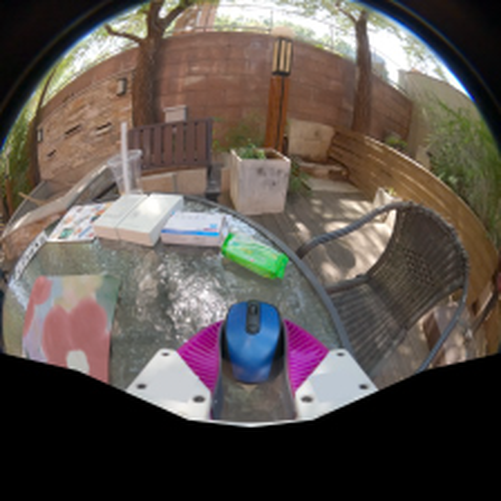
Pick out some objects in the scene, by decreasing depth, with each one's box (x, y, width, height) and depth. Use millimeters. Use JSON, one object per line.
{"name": "white box", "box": [163, 105, 25, 18], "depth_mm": 2196}
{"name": "square stone planter", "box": [230, 148, 61, 67], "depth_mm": 1526}
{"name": "brown wooden bench", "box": [127, 119, 92, 80], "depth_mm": 878}
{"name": "clear plastic cup", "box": [107, 150, 36, 45], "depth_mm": 309}
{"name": "white box", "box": [161, 212, 67, 34], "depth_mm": 289}
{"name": "white box", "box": [116, 195, 67, 51], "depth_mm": 280}
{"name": "white box", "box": [92, 195, 56, 44], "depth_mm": 275}
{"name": "green plastic packet", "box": [221, 233, 68, 44], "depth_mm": 261}

